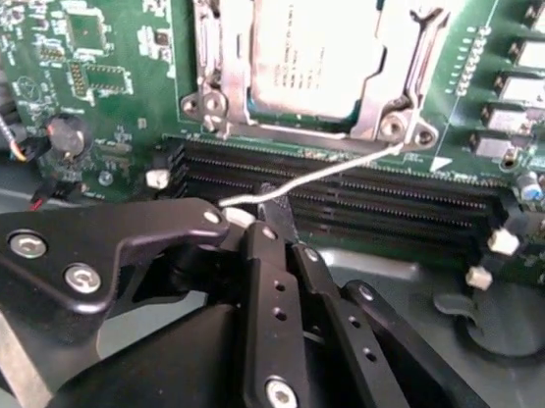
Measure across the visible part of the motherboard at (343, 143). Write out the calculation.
Physical size ≈ 20.9 cm
Endpoints: (51, 143), (538, 143)
Size in pixels = 538 - 51 = 487 px
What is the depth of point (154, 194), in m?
0.183
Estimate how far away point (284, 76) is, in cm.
14.0
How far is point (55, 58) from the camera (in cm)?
17.2
